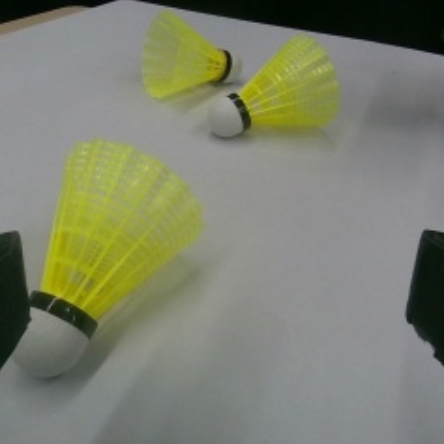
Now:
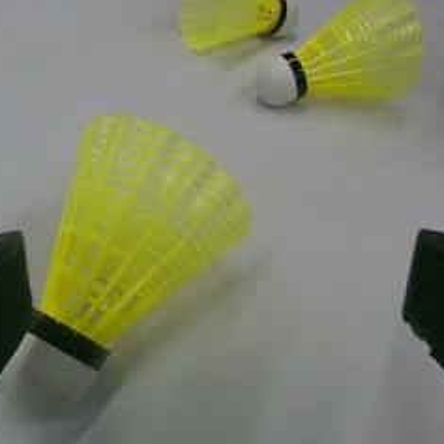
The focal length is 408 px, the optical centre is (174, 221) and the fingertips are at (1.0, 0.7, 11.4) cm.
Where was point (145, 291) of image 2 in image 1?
[122, 272]
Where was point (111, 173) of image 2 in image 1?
[90, 183]
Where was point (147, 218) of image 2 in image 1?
[119, 213]
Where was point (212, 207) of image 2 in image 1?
[170, 203]
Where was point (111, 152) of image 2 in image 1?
[89, 168]
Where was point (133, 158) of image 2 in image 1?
[107, 170]
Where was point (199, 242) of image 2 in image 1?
[162, 231]
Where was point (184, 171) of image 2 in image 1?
[146, 177]
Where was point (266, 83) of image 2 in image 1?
[217, 119]
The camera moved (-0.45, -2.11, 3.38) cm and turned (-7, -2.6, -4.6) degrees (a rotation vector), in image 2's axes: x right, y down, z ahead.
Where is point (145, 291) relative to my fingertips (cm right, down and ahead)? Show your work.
Match in image 1: (122, 272)
Lens distortion: small
Corrected for the turn = (122, 272) rotated by (7, 2.6, 4.6) degrees = (139, 218)
Disparity in y = 218 - 291 = -73 px
Pixels from centre = 218 - 221 = -3 px
Depth = (focal length * move down - pixels from centre * move ahead) / disparity = (408 * (-2.11) - (-3) * 3.38) / (-73) = (-860.88 - (-10.14)) / (-73) = -850.74 / (-73) = 11.7 cm
Right of the camera = (x - centre x) * depth / focal length = (145 - 174) * 11.7 / 408 = -0.8 cm
Down from the camera = (y - centre y) * depth / focal length = (291 - 221) * 11.7 / 408 = 2.0 cm
From the fingertips = (right, down, depth) - fingertips = (-0.8, 2.0, 11.7) - (1.0, 0.7, 11.4) = (-1.8, 1.3, 0.3) cm
If I closed now, would that point be between the fingertips? maybe
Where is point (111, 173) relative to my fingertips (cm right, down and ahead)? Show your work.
Match in image 1: (90, 183)
Lens distortion: small
Corrected for the turn = (90, 183) rotated by (7, 2.6, 4.6) degrees = (113, 126)
Disparity in y = 126 - 173 = -47 px
Pixels from centre = 126 - 221 = -95 px
Depth = (focal length * move down - pixels from centre * move ahead) / disparity = (408 * (-2.11) - (-95) * 3.38) / (-47) = (-860.88 - (-321.1)) / (-47) = -539.78 / (-47) = 11.5 cm
Right of the camera = (x - centre x) * depth / focal length = (111 - 174) * 11.5 / 408 = -1.8 cm
Down from the camera = (y - centre y) * depth / focal length = (173 - 221) * 11.5 / 408 = -1.4 cm
From the fingertips = (right, down, depth) - fingertips = (-1.8, -1.4, 11.5) - (1.0, 0.7, 11.4) = (-2.8, -2.1, 0.1) cm
If I closed now, would that point be between the fingertips? no
